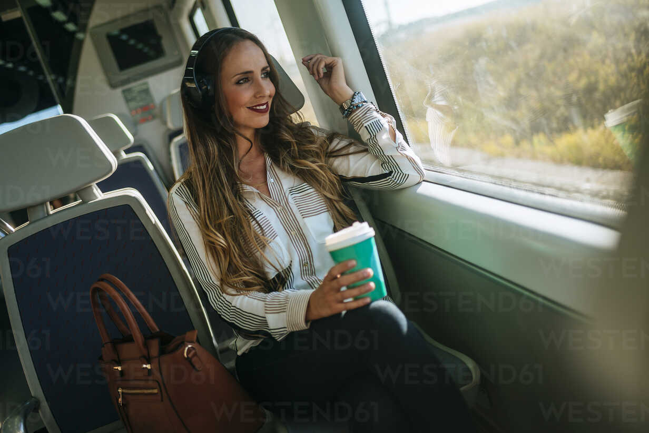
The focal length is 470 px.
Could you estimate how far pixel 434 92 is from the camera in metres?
1.36

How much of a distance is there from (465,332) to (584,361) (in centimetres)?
45

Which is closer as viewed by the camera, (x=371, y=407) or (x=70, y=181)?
(x=371, y=407)

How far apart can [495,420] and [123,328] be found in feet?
3.52

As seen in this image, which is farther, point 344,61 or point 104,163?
point 344,61

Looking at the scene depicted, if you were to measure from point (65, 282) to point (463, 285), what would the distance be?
113 centimetres

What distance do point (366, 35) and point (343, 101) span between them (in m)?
0.28

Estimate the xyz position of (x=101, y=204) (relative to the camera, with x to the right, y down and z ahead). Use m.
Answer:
(-0.65, -0.03, 1.37)

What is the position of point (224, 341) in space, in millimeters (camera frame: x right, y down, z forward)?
(-372, 465, 1751)

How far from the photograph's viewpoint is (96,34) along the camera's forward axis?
15.4 feet

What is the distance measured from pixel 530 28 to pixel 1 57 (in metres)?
5.66

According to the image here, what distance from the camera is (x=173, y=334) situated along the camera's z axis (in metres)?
1.47

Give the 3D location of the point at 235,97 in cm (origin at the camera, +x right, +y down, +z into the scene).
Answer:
(-26, -35, 140)

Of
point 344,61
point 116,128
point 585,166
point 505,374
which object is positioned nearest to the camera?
point 585,166

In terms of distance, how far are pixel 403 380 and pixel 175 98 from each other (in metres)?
3.30

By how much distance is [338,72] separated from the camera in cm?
150

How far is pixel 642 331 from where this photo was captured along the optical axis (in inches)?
29.4

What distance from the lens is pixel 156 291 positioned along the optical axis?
1432mm

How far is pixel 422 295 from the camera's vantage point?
155 centimetres

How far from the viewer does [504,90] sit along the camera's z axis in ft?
3.55

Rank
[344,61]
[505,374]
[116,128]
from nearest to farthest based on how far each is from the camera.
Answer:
1. [505,374]
2. [344,61]
3. [116,128]

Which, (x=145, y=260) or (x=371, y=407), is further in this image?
(x=145, y=260)

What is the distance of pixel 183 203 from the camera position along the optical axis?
1.31m
